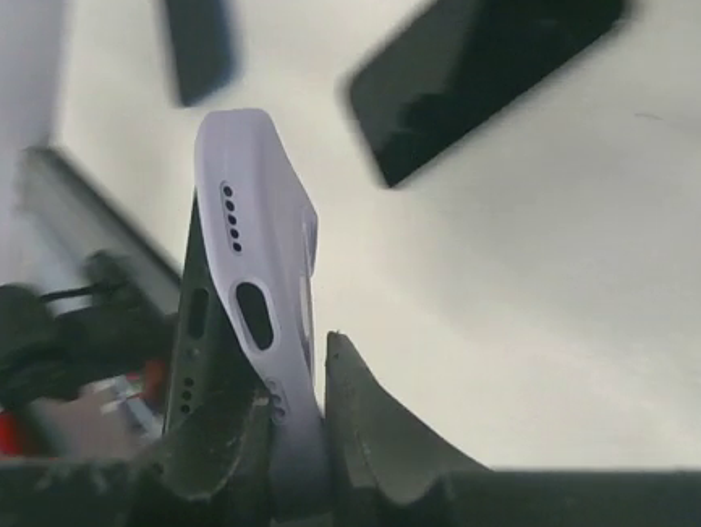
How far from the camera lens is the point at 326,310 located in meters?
0.393

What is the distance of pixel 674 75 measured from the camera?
0.249m

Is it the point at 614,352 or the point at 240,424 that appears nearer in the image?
the point at 240,424

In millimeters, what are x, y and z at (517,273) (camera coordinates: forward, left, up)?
(302, -78, -5)

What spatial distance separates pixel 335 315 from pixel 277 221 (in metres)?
0.274

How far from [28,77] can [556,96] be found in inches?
22.20

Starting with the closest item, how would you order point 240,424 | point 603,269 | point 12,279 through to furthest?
point 240,424
point 603,269
point 12,279

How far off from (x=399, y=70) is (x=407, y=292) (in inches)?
4.60

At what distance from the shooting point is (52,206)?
26.13 inches

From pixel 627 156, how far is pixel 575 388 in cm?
10.3

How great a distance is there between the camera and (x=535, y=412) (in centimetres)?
30.4

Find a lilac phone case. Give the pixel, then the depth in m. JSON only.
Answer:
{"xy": [269, 222], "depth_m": 0.109}

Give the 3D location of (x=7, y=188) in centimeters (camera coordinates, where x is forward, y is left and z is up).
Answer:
(69.2, 39.1, 8.5)

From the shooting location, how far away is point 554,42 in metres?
0.273

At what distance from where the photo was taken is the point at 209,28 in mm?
431

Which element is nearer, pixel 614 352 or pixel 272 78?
pixel 614 352

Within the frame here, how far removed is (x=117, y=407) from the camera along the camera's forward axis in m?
0.596

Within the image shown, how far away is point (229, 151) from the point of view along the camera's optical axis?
10.7 centimetres
